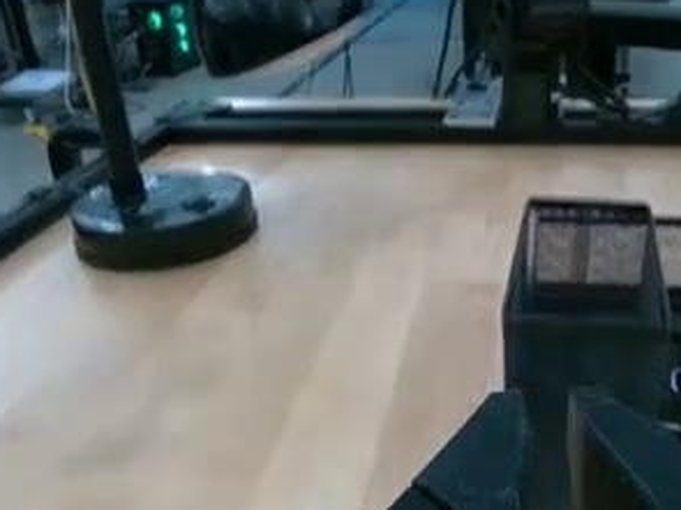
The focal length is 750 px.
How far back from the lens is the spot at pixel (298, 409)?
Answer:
37.2 cm.
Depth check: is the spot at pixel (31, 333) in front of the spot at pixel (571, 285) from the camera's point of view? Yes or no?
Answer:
No.
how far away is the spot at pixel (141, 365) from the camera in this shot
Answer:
42.4 cm.
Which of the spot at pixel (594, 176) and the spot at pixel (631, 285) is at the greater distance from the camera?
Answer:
The spot at pixel (594, 176).
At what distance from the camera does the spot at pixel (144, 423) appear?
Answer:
37.8 cm.
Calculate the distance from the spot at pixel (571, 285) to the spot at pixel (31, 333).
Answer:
31.9 cm.
